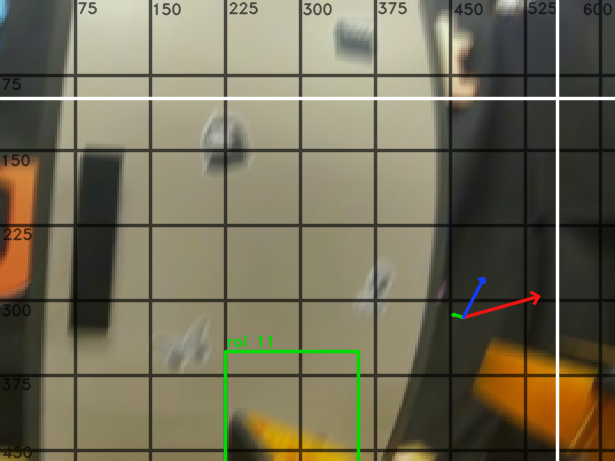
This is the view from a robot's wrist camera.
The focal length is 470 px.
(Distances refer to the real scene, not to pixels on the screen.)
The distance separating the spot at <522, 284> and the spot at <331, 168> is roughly 0.982 meters.
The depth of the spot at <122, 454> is 0.323 meters.
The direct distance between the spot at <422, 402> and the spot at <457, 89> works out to 0.827 meters.
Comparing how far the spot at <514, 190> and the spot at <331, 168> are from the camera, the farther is the spot at <514, 190>.
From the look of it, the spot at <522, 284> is 1.152 meters from the camera.
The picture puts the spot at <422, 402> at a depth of 1.033 meters.
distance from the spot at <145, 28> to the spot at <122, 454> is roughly 0.398 meters
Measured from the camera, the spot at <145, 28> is 0.317 meters away.
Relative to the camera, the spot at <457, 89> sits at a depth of 1.065 meters.
